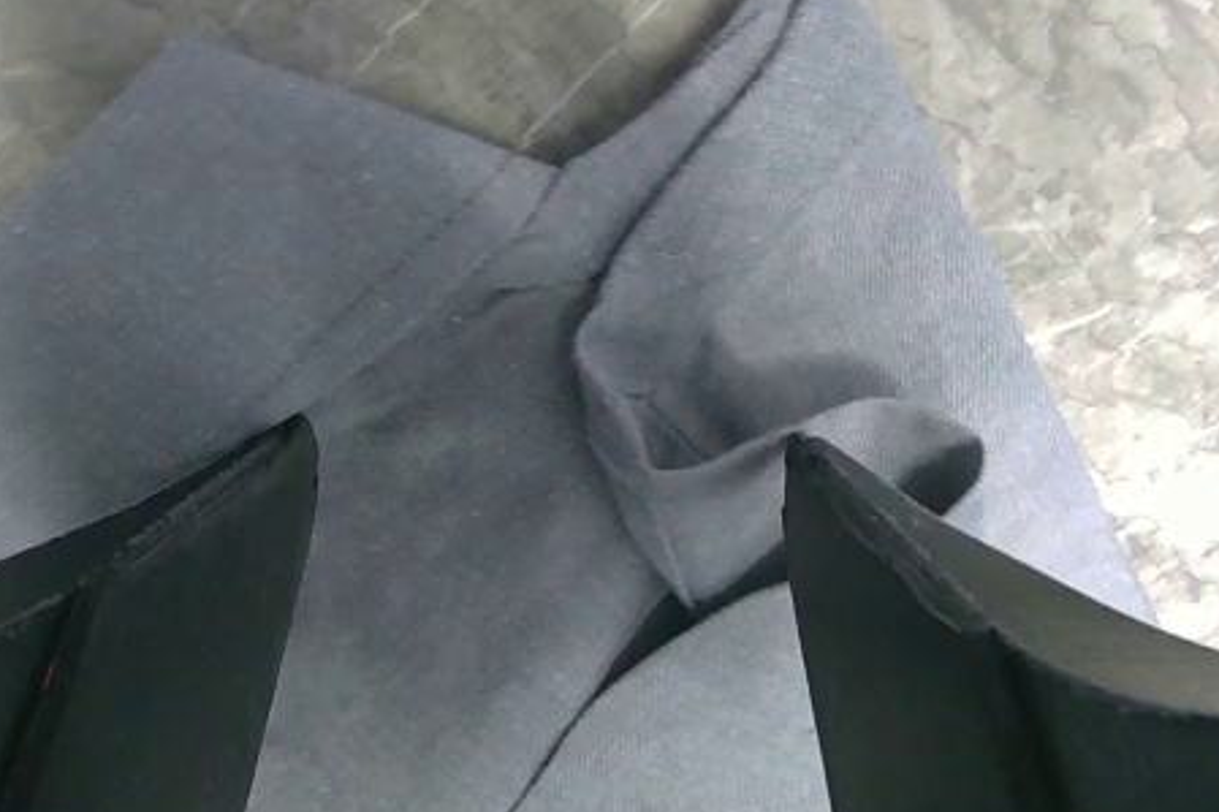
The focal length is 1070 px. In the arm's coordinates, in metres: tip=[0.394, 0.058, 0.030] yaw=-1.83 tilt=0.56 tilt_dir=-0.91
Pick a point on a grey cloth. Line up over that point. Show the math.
Grey cloth: pixel (552, 367)
Spot straight below the gripper: (520, 411)
Gap right in the image ≈ 0.005 m
Gap up in the image ≈ 0.007 m
Image right, in the arm's axes = (cos(yaw), sin(yaw)) = (cos(-1.83), sin(-1.83)) = (-0.256, -0.967)
Image up, in the arm's axes = (-sin(yaw), cos(yaw)) = (0.967, -0.256)
Move = gap right · image right + gap up · image up = 0.005 · (-0.256, -0.967) + 0.007 · (0.967, -0.256) = (0.005, -0.007) m
Target = tip + move = (0.394, 0.058) + (0.005, -0.007) = (0.399, 0.051) m
Distance to move = √(0.005² + (-0.007)²) = 0.009 m
Already lined up (within 0.02 m)? 0.009 < 0.02, so yes
